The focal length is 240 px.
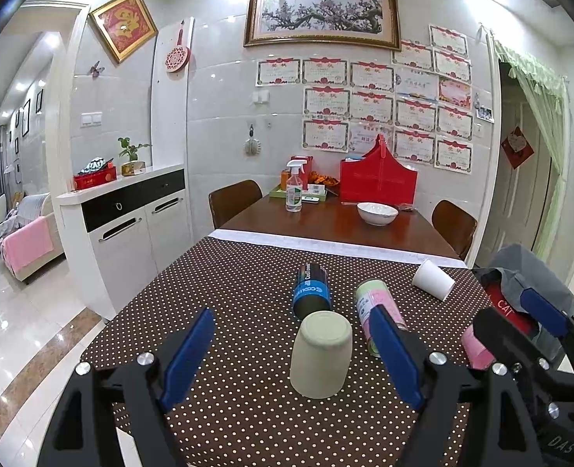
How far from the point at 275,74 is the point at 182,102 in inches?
27.49

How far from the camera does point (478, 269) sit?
2.077 ft

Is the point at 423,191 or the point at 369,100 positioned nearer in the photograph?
the point at 369,100

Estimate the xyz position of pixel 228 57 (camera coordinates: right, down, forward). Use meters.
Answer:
(-0.400, -1.199, 1.272)

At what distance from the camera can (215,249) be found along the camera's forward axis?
0.665 meters

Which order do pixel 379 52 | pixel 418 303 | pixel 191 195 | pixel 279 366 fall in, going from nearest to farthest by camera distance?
pixel 279 366, pixel 418 303, pixel 379 52, pixel 191 195

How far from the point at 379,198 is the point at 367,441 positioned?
3.840 feet

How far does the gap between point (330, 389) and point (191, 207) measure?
173.0cm

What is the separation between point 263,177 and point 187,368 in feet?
4.972

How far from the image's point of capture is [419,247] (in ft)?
2.341

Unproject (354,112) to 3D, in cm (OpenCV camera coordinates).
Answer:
(39.6, -72.3, 125.6)

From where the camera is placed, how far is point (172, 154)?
1584 millimetres

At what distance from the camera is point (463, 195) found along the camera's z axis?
1247 mm

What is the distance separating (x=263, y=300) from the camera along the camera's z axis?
0.462 metres

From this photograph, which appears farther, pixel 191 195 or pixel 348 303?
pixel 191 195

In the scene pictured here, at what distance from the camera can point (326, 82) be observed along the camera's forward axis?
4.006ft

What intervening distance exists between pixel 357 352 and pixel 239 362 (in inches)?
7.32

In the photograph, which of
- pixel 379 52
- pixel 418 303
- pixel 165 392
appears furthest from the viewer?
pixel 379 52

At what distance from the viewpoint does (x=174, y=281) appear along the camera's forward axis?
0.499m

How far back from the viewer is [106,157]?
3.905ft

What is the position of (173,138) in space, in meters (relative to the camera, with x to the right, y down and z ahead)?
(-0.836, -0.715, 1.537)

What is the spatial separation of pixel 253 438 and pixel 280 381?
0.098m
